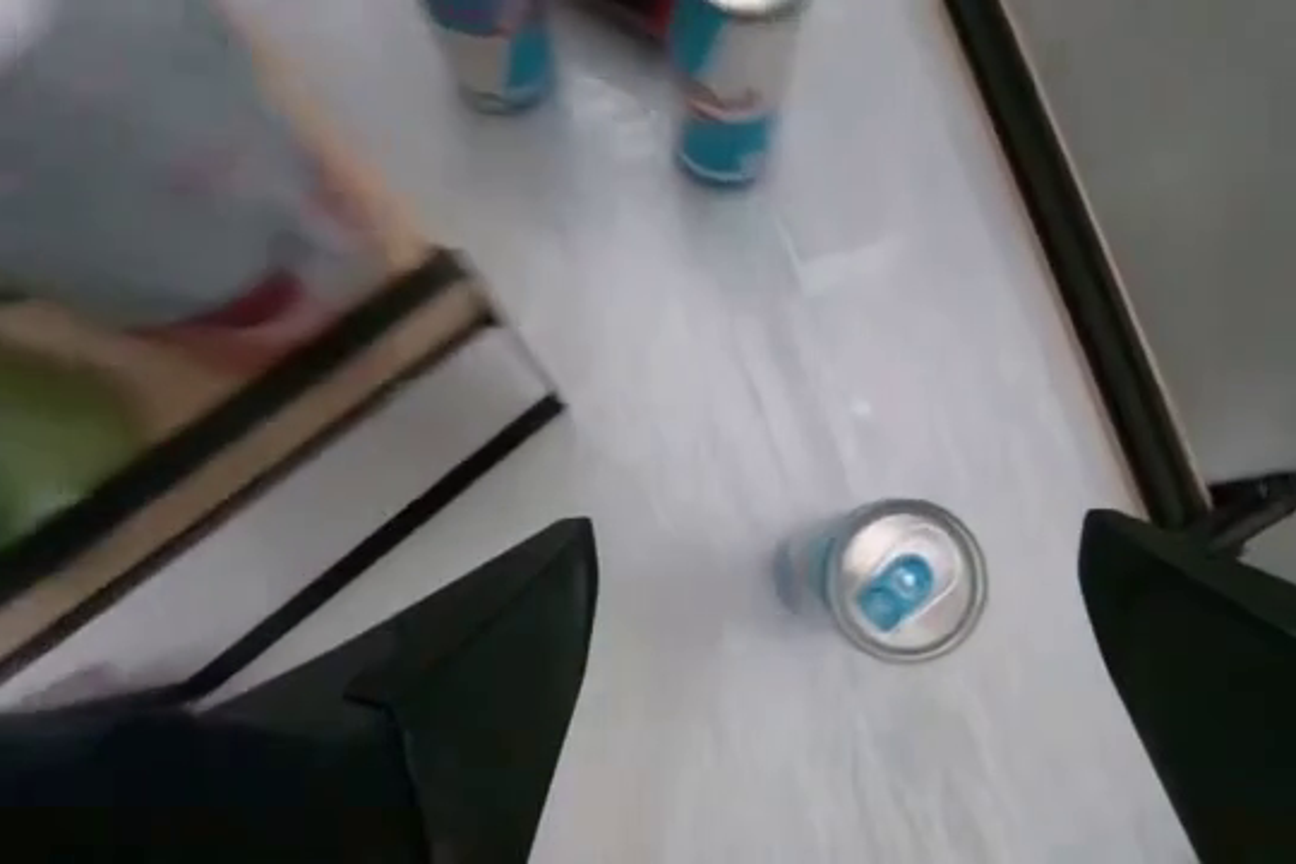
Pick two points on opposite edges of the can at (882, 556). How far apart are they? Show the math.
Actual span ≈ 4.8 cm
Edge pixels: (882, 502), (882, 658)
Apparent span = 658 - 502 = 156 px
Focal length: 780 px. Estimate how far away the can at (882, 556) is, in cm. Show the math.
Distance = focal length × actual span / apparent span = 780 × 4.8 / 156 = 24.0 cm
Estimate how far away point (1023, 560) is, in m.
0.386
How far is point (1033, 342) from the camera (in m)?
0.408
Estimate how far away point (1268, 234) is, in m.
1.414
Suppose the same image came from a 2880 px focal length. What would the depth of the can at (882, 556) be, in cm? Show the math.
Distance = focal length × actual span / apparent span = 2880 × 4.8 / 156 = 88.6 cm
